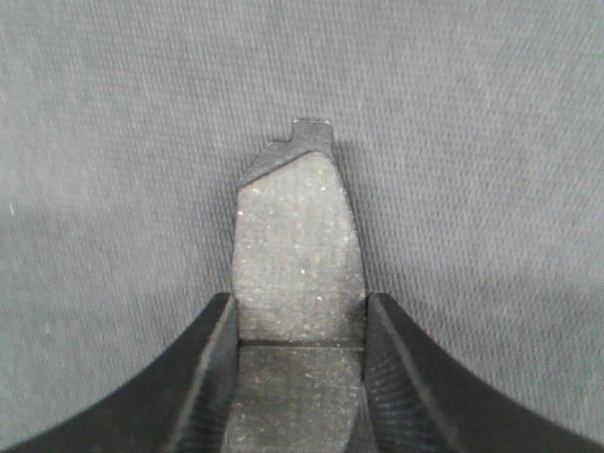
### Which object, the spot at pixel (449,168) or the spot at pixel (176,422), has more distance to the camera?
The spot at pixel (449,168).

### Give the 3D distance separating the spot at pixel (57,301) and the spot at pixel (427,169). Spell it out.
Twelve centimetres.

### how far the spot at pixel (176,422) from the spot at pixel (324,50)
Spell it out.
Ten centimetres.

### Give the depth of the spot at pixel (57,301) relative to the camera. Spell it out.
Fifteen centimetres.

